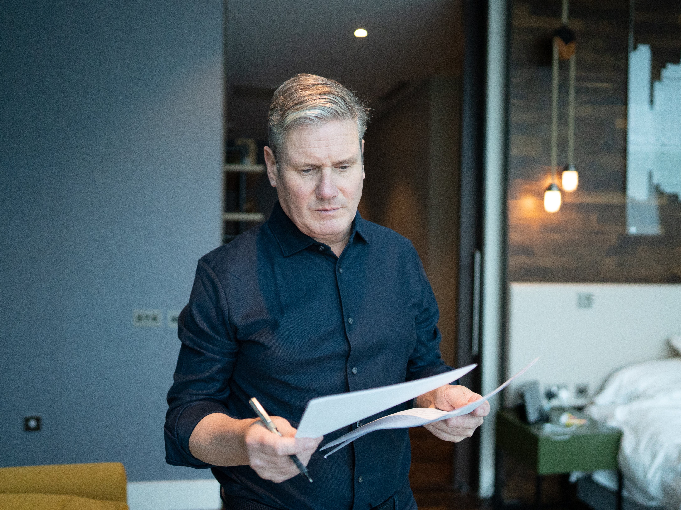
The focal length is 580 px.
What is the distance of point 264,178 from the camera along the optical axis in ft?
34.0

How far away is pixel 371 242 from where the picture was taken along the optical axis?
46.1 inches

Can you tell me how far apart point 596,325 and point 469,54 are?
166 centimetres

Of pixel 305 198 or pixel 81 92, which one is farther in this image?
pixel 81 92

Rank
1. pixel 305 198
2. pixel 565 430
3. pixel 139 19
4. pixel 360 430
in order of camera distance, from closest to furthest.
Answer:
pixel 360 430, pixel 305 198, pixel 565 430, pixel 139 19

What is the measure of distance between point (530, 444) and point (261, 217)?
6.79ft

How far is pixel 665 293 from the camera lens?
3094mm

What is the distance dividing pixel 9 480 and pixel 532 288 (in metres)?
2.47

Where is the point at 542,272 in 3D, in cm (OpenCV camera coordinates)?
(110, 10, 311)

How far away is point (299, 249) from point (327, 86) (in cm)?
30

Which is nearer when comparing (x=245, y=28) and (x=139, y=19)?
(x=139, y=19)

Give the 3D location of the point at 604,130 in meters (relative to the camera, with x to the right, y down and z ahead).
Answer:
(1.46, -0.69, 3.13)

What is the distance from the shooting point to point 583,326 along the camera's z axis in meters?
3.04

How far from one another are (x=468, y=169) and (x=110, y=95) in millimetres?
1999

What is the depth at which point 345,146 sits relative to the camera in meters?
1.01

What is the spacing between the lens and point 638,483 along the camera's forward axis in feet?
8.02

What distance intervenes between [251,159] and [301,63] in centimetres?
109

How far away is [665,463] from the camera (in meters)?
2.32

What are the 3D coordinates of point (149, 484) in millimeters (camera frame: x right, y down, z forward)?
(-1028, 1241, 3133)

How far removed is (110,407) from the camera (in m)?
3.11

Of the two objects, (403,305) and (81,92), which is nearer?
(403,305)

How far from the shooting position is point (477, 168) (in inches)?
129

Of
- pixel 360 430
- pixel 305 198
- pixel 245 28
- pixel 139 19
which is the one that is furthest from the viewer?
pixel 245 28
